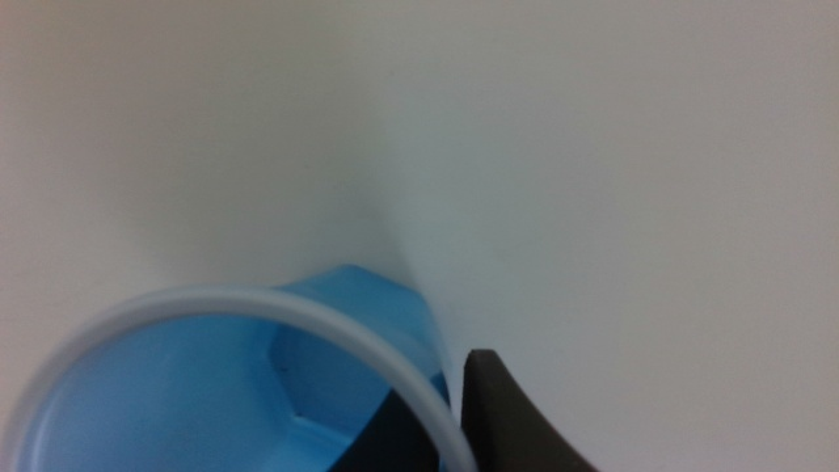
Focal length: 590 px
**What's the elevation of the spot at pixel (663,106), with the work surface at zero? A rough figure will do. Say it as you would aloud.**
zero centimetres

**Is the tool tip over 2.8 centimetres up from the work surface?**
yes

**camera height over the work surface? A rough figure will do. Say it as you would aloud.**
seventeen centimetres

